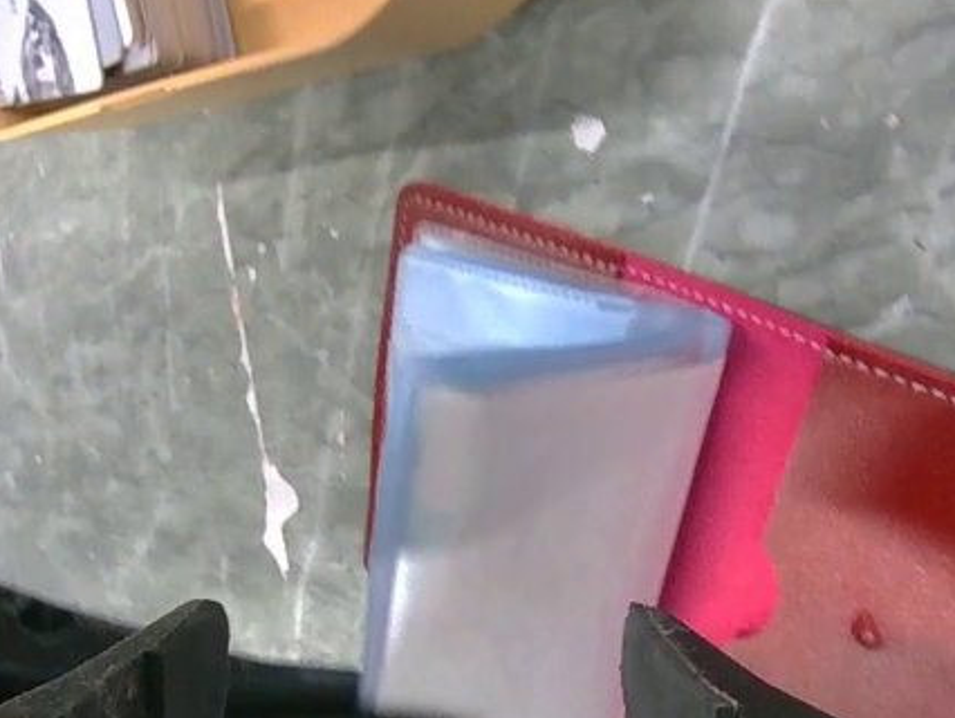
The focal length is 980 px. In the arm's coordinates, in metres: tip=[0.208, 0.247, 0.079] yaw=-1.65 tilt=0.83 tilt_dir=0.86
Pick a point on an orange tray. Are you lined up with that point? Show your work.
Orange tray: pixel (328, 37)
Spot straight below the gripper: (540, 560)
Error right in the image: about -0.042 m
Error up in the image: about 0.083 m
Image right, in the arm's axes = (cos(yaw), sin(yaw)) = (cos(-1.65), sin(-1.65)) = (-0.079, -0.997)
Image up, in the arm's axes = (-sin(yaw), cos(yaw)) = (0.997, -0.079)
Move = error right * image right + error up * image up = -0.042 * (-0.079, -0.997) + 0.083 * (0.997, -0.079) = (0.086, 0.035) m
New position = tip + move = (0.208, 0.247) + (0.086, 0.035) = (0.294, 0.282) m
Length of the move = sqrt(0.086^2 + 0.035^2) = 0.093 m
Lined up (within 0.02 m)? 0.093 >= 0.02, so no
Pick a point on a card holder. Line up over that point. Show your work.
Card holder: pixel (942, 541)
Spot straight below the gripper: (540, 560)
Error right in the image: about 0.053 m
Error up in the image: about 0.005 m
Image right, in the arm's axes = (cos(yaw), sin(yaw)) = (cos(-1.65), sin(-1.65)) = (-0.079, -0.997)
Image up, in the arm's axes = (-sin(yaw), cos(yaw)) = (0.997, -0.079)
Move = error right * image right + error up * image up = 0.053 * (-0.079, -0.997) + 0.005 * (0.997, -0.079) = (0.001, -0.053) m
New position = tip + move = (0.208, 0.247) + (0.001, -0.053) = (0.209, 0.194) m
Length of the move = sqrt(0.001^2 + (-0.053)^2) = 0.053 m
Lined up before the move (within 0.02 m)? 0.053 >= 0.02, so no
